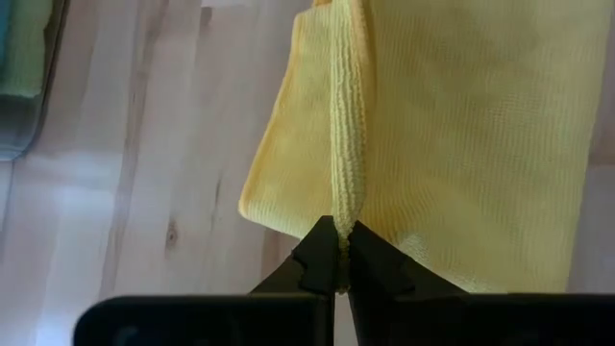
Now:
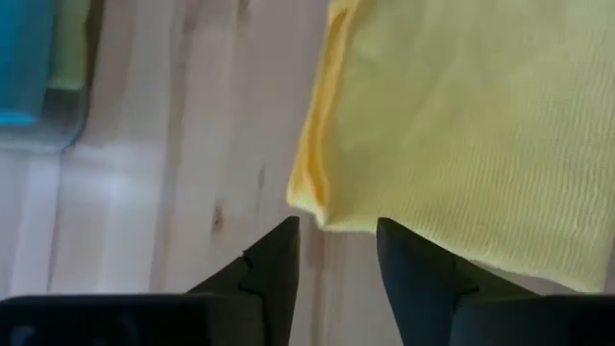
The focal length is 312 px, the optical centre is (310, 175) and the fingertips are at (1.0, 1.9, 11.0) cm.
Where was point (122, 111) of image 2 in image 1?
[79, 120]
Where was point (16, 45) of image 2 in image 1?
out of view
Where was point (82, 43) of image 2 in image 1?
[41, 49]
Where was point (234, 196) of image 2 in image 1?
[189, 211]
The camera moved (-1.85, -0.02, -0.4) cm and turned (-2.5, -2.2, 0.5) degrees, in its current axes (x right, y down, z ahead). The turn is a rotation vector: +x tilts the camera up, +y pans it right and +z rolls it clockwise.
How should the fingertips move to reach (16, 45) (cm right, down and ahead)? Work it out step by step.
Match in image 1: out of view, so can't triangulate
Depth ~ 19.4 cm
Right of the camera ~ -18.4 cm
Down from the camera ~ -8.2 cm
Offset = (right, down, depth) - fingertips = (-18.4, -8.2, 19.4) - (1.0, 1.9, 11.0) = (-19.4, -10.1, 8.4) cm
Between the fingers? no
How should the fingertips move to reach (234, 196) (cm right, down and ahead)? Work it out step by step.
Match in image 1: (189, 211)
Lens distortion: small
With the camera's turn undone = (189, 211) rotated by (2.5, 2.2, -0.5) degrees = (203, 198)
Disparity in x = 203 - 234 = -31 px
Pixels from centre = 203 - 310 = -107 px
Depth = (focal length * move right - pixels from centre * move ahead) / disparity = (312 * (-1.85) - (-107) * (-0.4)) / (-31) = (-577.2 - 42.8) / (-31) = -620 / (-31) = 20.0 cm
Right of the camera = (x - centre x) * depth / focal length = (234 - 310) * 20.0 / 312 = -4.9 cm
Down from the camera = (y - centre y) * depth / focal length = (196 - 175) * 20.0 / 312 = 1.3 cm
Offset = (right, down, depth) - fingertips = (-4.9, 1.3, 20.0) - (1.0, 1.9, 11.0) = (-5.9, -0.6, 9.0) cm
Between the fingers? no
